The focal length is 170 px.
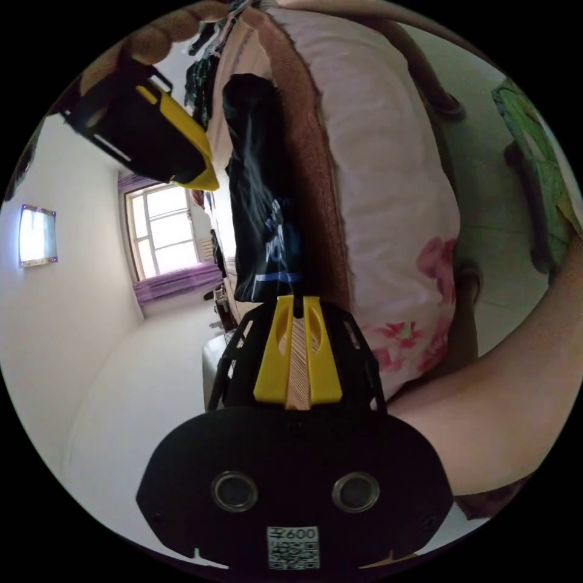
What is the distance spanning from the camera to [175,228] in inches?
157.15

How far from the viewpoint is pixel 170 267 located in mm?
4199

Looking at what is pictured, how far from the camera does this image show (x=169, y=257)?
4107mm

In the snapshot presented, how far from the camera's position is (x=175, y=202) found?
379.7cm

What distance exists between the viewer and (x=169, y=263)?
4.148 metres

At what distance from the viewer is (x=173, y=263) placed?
4.207 m

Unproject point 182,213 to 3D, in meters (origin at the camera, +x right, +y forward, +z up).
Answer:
(-3.276, 3.986, 2.437)

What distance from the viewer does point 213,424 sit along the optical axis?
0.045 meters

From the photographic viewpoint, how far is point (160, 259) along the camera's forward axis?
13.068ft

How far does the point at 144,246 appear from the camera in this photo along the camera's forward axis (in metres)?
3.682
